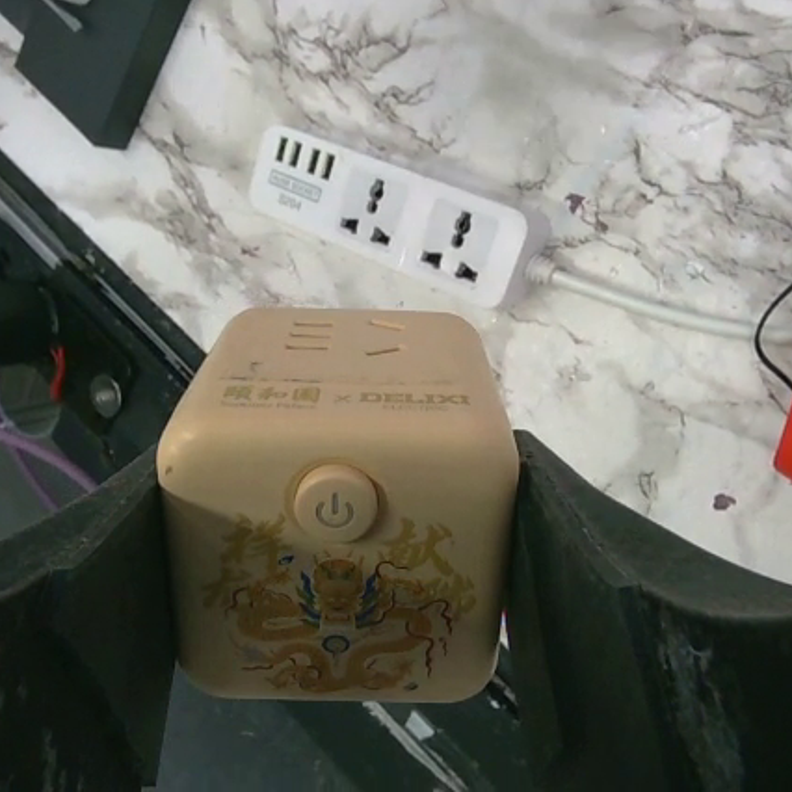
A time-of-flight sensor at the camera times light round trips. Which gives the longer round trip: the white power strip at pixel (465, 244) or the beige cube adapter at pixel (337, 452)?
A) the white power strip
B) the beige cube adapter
A

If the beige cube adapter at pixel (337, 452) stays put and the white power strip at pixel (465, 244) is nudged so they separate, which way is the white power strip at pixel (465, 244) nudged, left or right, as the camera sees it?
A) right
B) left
A

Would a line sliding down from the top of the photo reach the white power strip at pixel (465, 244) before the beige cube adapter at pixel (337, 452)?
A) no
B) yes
B

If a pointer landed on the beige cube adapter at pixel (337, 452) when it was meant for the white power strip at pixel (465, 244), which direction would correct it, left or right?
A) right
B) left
A

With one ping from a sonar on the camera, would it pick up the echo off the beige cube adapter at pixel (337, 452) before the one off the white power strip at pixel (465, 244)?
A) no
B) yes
B

